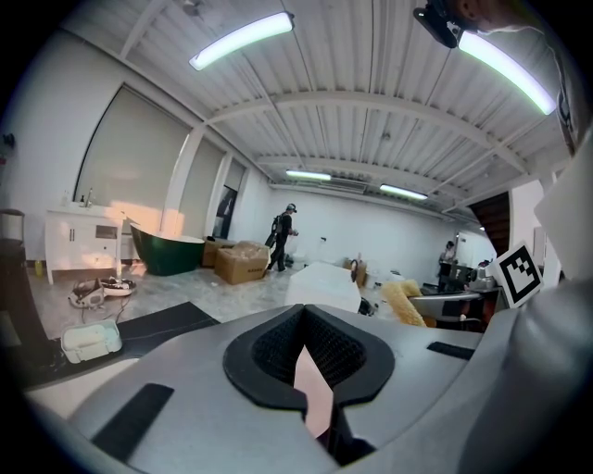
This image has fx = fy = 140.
Need depth of the spot at (390,235) from the camera. I need it in meters. Answer: roughly 3.96 m
The spot at (326,175) vs the spot at (416,221), which is nearer the lens? Answer: the spot at (326,175)
Which is nearer to us in this shot, the spot at (294,240) or the spot at (224,283)? Answer: the spot at (224,283)
